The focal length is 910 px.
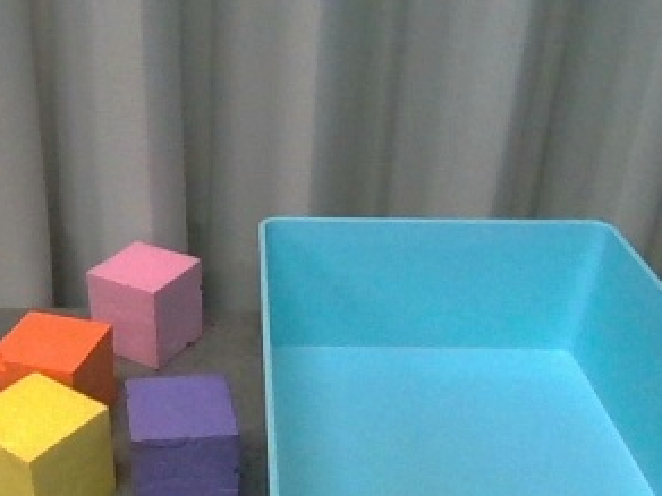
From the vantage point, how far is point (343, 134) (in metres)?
0.710

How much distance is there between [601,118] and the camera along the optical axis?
0.732 meters

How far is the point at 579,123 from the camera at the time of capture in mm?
740

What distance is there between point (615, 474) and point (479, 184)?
244 mm

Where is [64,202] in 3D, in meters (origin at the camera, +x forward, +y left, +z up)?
(0.709, 0.214, 0.037)

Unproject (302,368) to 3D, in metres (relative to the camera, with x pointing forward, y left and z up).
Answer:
(0.646, 0.021, -0.086)

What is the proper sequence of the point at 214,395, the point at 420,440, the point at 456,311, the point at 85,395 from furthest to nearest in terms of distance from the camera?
1. the point at 456,311
2. the point at 420,440
3. the point at 85,395
4. the point at 214,395

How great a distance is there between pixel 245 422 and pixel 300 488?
0.253ft

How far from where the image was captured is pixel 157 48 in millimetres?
636

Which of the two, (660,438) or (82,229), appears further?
(82,229)

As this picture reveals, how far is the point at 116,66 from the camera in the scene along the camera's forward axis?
64.1 cm

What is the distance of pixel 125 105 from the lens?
0.652 metres

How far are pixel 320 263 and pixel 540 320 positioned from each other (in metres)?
0.167

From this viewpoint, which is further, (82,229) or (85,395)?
(82,229)

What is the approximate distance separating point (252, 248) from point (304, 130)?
115mm

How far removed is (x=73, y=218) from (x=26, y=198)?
4.7 centimetres

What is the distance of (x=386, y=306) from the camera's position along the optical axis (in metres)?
0.671

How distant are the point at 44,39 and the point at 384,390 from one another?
35.4 cm

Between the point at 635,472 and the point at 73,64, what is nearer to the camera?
the point at 635,472

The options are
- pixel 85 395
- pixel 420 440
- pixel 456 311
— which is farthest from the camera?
pixel 456 311

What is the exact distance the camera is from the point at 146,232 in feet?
2.267

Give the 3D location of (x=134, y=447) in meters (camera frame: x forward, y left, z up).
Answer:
(0.459, 0.103, -0.105)

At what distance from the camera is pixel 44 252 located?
0.708m
